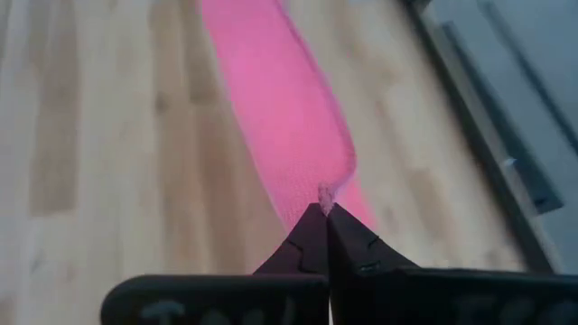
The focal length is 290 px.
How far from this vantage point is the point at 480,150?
1.279 ft

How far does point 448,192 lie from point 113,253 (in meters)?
0.394

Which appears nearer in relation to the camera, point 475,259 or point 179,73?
point 475,259

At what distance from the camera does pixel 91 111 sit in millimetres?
356

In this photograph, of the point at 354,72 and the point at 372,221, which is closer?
the point at 372,221

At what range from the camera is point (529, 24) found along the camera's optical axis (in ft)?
4.925

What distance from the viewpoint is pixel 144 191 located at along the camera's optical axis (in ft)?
1.074

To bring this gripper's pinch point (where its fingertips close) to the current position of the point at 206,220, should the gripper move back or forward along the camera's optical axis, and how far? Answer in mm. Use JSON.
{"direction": "forward", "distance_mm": 215}

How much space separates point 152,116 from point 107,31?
155mm

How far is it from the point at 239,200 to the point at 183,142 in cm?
10.1

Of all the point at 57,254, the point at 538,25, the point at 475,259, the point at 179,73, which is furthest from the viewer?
the point at 538,25

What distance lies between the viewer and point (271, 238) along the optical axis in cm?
32.4

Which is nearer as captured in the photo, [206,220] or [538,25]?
[206,220]

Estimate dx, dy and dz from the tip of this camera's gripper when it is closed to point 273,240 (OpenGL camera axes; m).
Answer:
(-0.029, -0.065, -0.215)

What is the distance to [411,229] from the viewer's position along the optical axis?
0.347 meters

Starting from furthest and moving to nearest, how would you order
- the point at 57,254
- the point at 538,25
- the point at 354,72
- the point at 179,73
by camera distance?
the point at 538,25 → the point at 354,72 → the point at 179,73 → the point at 57,254

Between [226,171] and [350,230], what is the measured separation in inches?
11.15

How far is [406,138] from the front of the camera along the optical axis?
39.4 centimetres

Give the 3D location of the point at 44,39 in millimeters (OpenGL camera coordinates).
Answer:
(-327, 167, -387)

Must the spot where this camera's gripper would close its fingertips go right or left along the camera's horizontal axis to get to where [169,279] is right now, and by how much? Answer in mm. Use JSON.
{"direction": "left", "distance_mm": 25}

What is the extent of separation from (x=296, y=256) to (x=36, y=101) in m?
0.434

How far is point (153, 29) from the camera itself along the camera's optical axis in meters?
0.414

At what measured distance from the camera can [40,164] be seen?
32.5 cm

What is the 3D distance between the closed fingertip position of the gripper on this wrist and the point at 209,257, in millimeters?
236

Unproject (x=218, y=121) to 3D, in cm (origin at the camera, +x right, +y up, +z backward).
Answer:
(-9.1, 5.5, -37.1)

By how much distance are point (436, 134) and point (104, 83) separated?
445 millimetres

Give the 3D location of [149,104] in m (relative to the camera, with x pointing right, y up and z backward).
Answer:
(-0.178, 0.076, -0.369)
